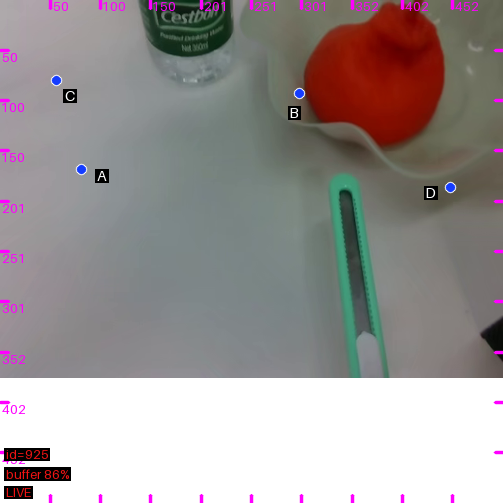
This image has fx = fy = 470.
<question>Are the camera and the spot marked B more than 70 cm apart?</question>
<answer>no</answer>
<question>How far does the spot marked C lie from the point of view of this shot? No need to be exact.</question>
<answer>34 cm</answer>
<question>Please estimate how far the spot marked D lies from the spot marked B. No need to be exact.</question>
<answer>11 cm</answer>
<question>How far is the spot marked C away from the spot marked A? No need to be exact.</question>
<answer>8 cm</answer>
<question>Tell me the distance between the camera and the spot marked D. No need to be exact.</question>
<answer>29 cm</answer>
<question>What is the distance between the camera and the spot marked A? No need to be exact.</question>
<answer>30 cm</answer>
